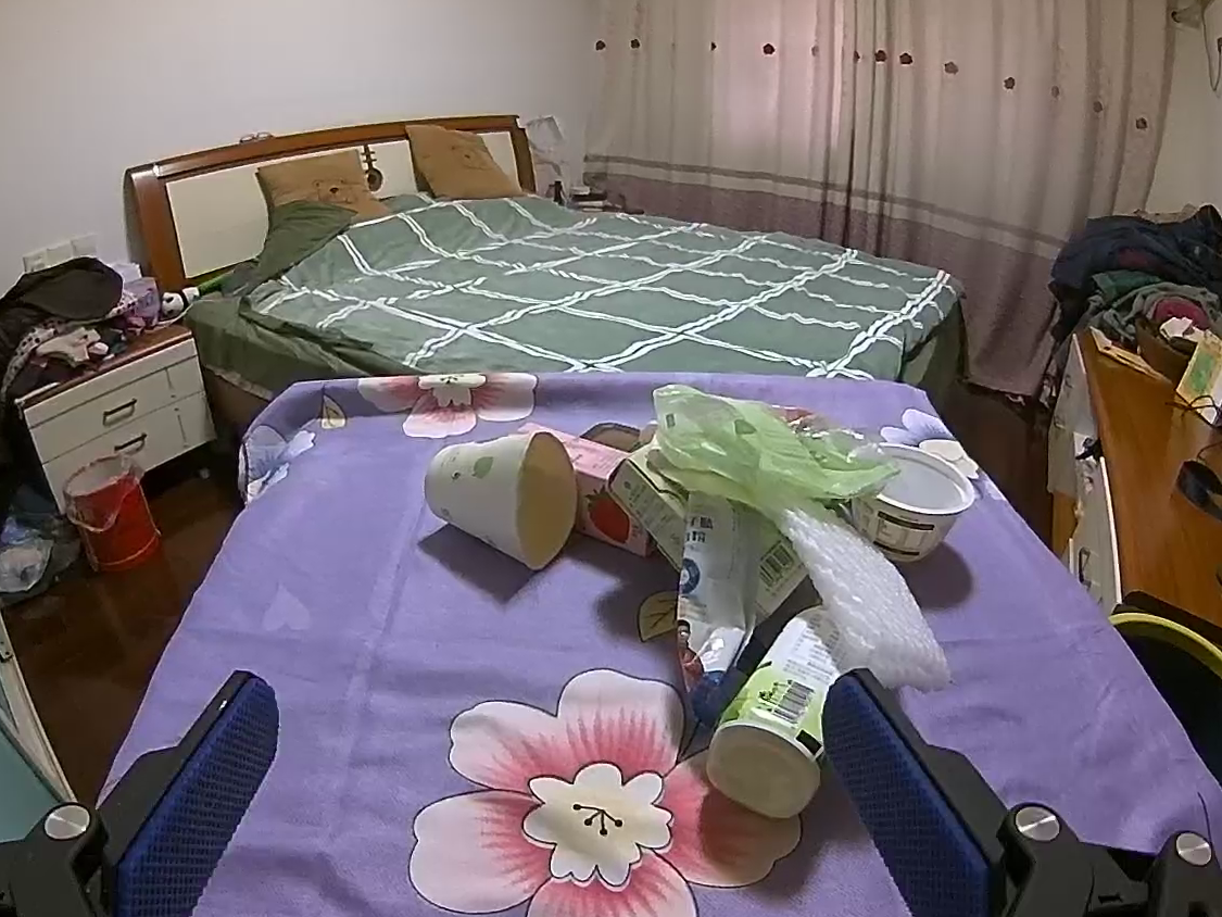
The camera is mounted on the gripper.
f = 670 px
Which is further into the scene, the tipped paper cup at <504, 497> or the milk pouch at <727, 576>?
The tipped paper cup is deeper.
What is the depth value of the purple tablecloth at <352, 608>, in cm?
Looks like 38.8 cm.
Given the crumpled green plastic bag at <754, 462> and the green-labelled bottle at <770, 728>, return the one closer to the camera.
It's the green-labelled bottle.
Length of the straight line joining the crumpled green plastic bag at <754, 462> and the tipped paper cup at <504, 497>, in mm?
I'd say 145 mm.
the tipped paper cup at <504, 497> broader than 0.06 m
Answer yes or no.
yes
